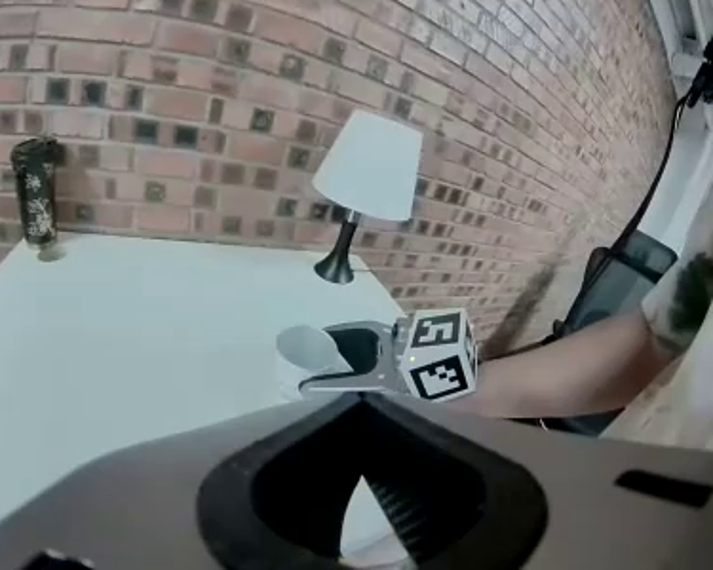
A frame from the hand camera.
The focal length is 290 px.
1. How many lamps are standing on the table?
There is one lamp on the table.
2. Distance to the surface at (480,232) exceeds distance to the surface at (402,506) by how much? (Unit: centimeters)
93.6 centimetres.
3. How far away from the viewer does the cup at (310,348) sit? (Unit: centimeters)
37.5 centimetres.
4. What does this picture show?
A gripper's-eye view of a white table against a brick wall, with a lamp, a dark patterned cylinder and a white cup beside another gripper that carries a cube of black-and-white markers, with a person's arm behind it.
